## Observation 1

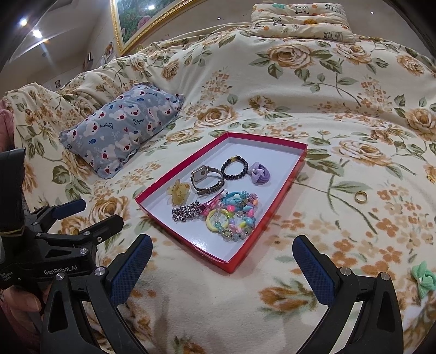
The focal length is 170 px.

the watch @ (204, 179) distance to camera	323 mm
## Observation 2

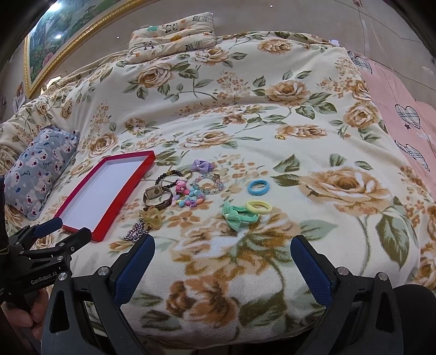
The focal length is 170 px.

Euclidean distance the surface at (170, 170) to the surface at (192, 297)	298 mm
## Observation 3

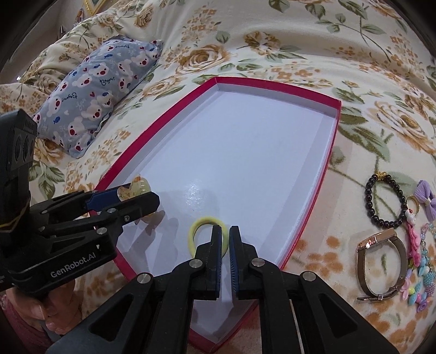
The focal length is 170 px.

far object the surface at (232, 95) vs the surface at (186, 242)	The surface at (232, 95)
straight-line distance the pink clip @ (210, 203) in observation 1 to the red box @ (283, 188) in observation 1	111 mm
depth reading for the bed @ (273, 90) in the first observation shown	517 mm
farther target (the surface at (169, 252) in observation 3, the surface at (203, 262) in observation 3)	The surface at (169, 252) in observation 3
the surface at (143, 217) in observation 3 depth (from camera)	162 mm
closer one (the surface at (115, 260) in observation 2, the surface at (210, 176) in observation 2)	The surface at (115, 260) in observation 2
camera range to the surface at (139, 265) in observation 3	135 mm
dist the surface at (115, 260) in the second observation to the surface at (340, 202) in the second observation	339 mm
